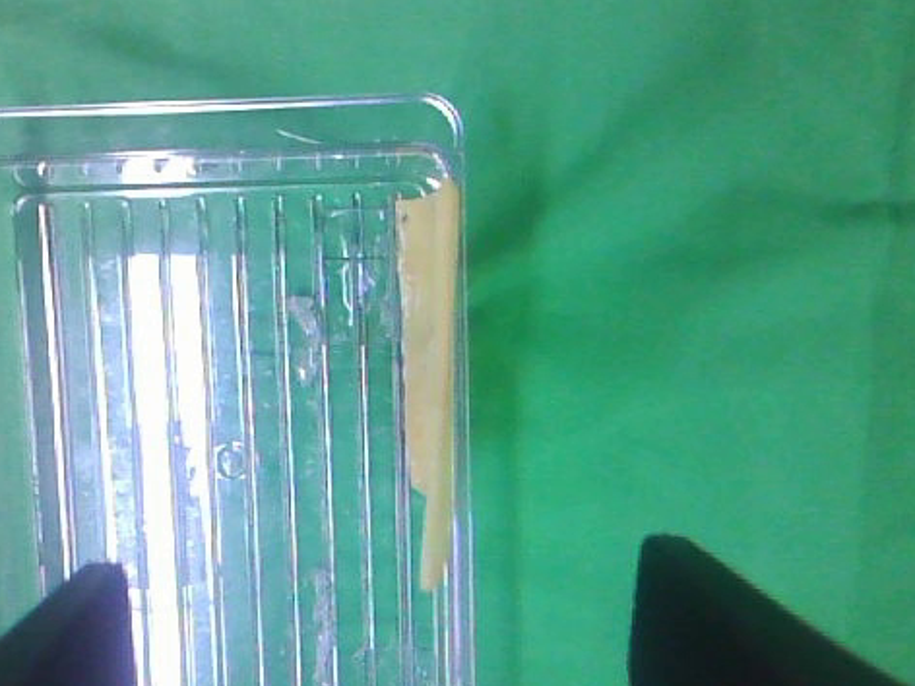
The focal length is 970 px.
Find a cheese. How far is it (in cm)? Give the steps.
Location: (427, 384)
Opposite edges: (428, 194), (428, 590)
Apparent span = 590 - 194 = 396 px
Real span ≈ 11.4 cm
Distance = focal length · real span / apparent span = 970 · 11.4 / 396 = 27.9 cm
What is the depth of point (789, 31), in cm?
25.9
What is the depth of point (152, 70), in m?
0.269
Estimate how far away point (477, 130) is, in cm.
26.6
